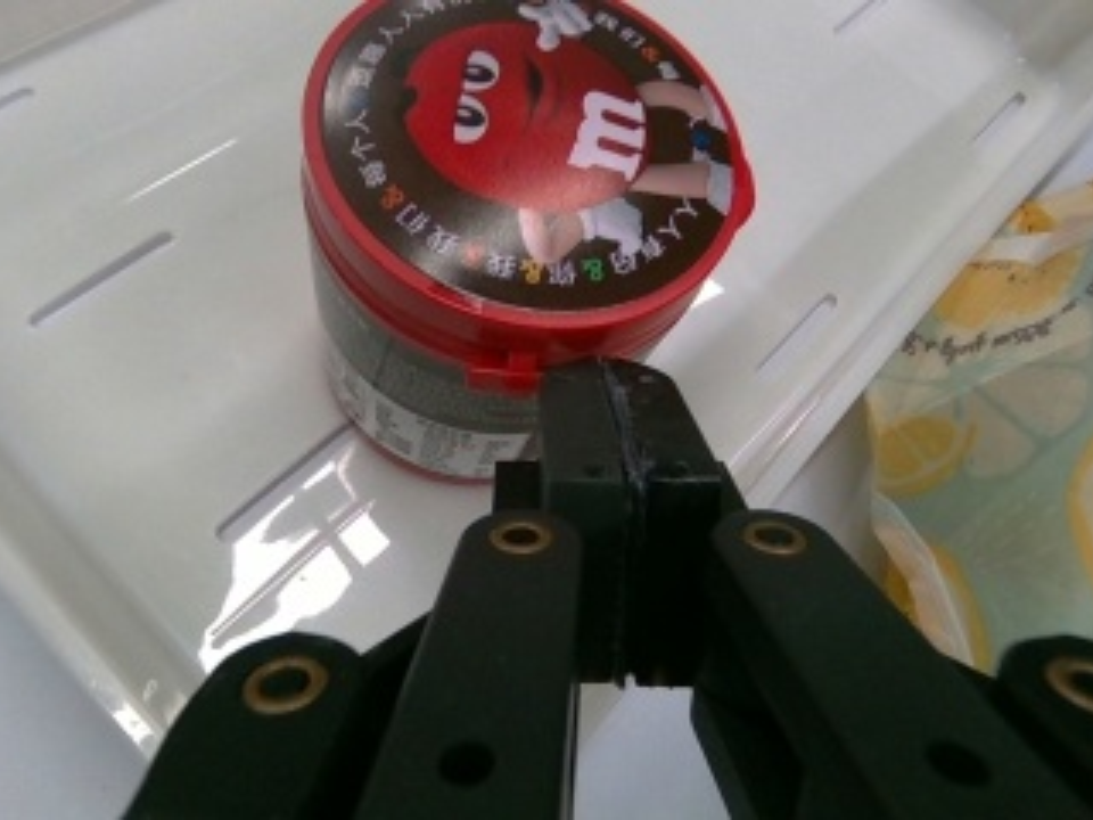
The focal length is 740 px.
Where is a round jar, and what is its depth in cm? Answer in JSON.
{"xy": [527, 179], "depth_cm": 11.1}
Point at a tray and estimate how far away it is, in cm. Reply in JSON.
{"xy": [59, 329], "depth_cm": 16.1}
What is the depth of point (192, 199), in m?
0.178
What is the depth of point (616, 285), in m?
0.106
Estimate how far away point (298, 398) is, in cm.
16.3
